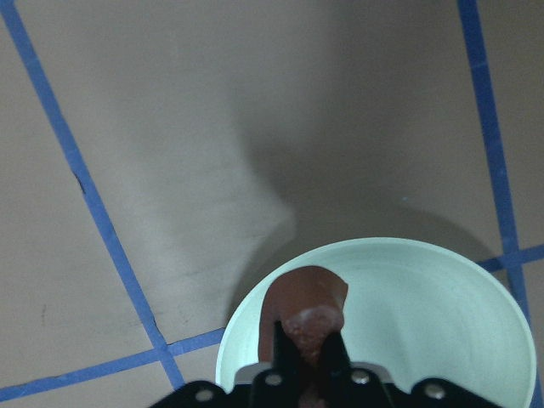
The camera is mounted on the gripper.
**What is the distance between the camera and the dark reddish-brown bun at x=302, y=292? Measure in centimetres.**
approx. 16.0 cm

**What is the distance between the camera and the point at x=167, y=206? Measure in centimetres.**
approx. 24.7 cm

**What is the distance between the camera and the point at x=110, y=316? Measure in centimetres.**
approx. 26.9 cm

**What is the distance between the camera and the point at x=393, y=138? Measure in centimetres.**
approx. 23.1 cm

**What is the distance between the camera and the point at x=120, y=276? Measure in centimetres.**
approx. 26.1 cm

